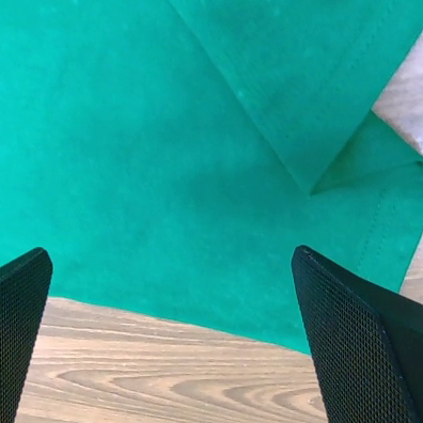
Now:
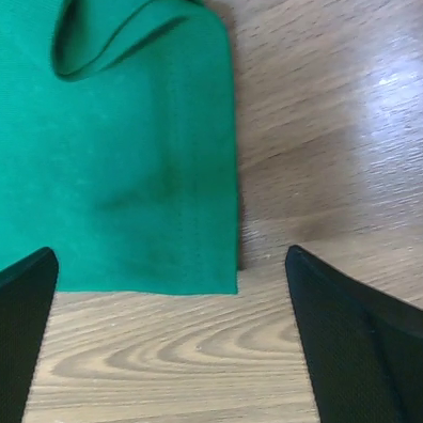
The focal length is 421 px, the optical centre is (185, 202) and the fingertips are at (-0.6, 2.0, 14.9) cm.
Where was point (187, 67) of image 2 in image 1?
[395, 203]
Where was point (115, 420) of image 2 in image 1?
out of view
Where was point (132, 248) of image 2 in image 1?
[294, 313]
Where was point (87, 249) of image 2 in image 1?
[252, 304]
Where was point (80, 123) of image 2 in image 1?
[290, 216]
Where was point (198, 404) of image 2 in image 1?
out of view
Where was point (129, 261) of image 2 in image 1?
[288, 322]
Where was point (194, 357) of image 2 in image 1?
[305, 407]
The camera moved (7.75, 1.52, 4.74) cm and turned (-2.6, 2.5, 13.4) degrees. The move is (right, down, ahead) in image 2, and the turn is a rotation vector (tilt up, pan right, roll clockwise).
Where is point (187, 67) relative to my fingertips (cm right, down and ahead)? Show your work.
Same point in image 1: (395, 203)
Lens distortion: small
With the camera's turn undone = (395, 203) rotated by (2.6, -2.5, -13.4) degrees = (366, 138)
Parallax in x = 366 − 187 = 179 px
Pixels from centre = 366 − 185 = 181 px
Depth = (focal length × move right − pixels from centre × move ahead) ÷ parallax = (421 × 7.75 − 181 × 4.74) ÷ 179 = (3262.75 − 857.94) ÷ 179 = 2404.81 ÷ 179 = 13.4 cm
Right of the camera = (x − centre x) × depth ÷ focal length = (187 − 185) × 13.4 ÷ 421 = 0.1 cm
Down from the camera = (y − centre y) × depth ÷ focal length = (67 − 202) × 13.4 ÷ 421 = -4.3 cm
Offset = (right, down, depth) − fingertips = (0.1, -4.3, 13.4) − (-0.6, 2.0, 14.9) = (0.7, -6.3, -1.5) cm
Would closing now pinch that exact spot? no
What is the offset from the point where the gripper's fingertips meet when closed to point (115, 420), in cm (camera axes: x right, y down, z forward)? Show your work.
Same point in image 1: out of view, so can't triangulate
Depth by eye ≈ 23.5 cm
Right of the camera = (x − centre x) × depth ÷ focal length = (115 − 185) × 23.5 ÷ 421 = -3.9 cm
Down from the camera = (y − centre y) × depth ÷ focal length = (420 − 202) × 23.5 ÷ 421 = 12.2 cm
Offset = (right, down, depth) − fingertips = (-3.9, 12.2, 23.5) − (-0.6, 2.0, 14.9) = (-3.3, 10.2, 8.6) cm
Would closing now pinch that exact spot? no
